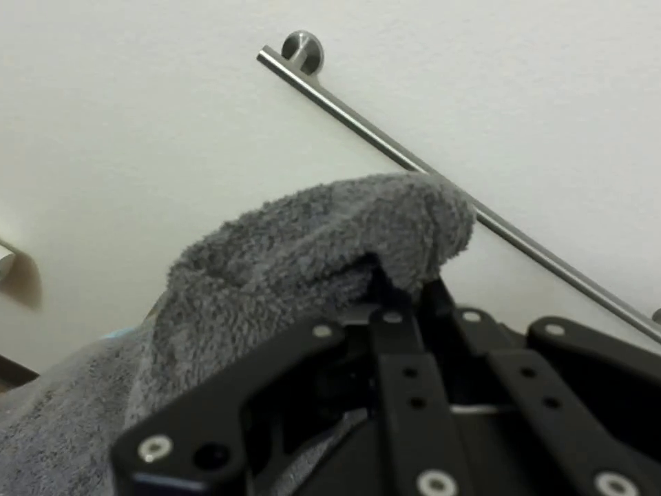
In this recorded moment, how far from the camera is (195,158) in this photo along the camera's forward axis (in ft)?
2.303

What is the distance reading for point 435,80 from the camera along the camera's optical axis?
0.568m

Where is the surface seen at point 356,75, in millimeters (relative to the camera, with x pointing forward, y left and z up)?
(584, -29, 199)

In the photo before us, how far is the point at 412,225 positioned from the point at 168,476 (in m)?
0.090

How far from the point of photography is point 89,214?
0.811m

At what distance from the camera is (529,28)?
20.44 inches

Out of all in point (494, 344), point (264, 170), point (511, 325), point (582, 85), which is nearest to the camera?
point (494, 344)

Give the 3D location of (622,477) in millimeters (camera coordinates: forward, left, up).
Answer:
(72, -41, -32)

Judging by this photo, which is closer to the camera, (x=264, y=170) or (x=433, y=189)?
(x=433, y=189)

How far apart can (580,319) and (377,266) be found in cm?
68.3

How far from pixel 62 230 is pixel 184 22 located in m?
0.451

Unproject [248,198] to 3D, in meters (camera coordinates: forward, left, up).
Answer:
(0.724, 0.118, 0.071)

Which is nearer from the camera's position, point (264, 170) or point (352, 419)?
point (352, 419)

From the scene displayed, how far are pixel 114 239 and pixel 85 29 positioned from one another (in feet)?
1.118

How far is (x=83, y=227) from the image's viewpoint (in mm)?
834

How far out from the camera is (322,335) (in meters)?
0.120

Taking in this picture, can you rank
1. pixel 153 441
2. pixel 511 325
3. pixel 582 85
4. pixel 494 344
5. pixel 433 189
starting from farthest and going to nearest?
pixel 511 325 > pixel 582 85 > pixel 433 189 > pixel 494 344 > pixel 153 441

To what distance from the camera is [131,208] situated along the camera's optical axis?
786 millimetres

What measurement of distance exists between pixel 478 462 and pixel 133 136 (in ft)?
2.334

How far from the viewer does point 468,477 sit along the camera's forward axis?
0.072 meters

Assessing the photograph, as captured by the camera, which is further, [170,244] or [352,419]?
[170,244]

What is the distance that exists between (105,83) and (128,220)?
0.225 metres

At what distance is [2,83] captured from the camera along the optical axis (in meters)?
0.691
